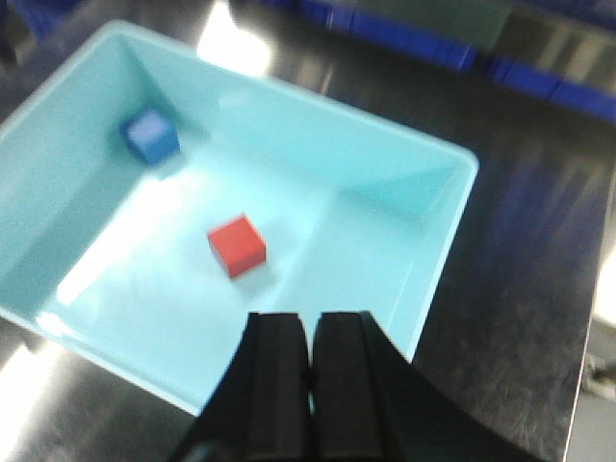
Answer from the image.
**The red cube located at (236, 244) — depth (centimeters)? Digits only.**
37.7

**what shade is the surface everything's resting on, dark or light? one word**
Dark

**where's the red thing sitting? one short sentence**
The red cube is inside the light blue bin.

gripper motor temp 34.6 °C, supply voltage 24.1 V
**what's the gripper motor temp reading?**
34.6 °C

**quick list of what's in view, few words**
light blue bin, red cube, blue cube, black gripper

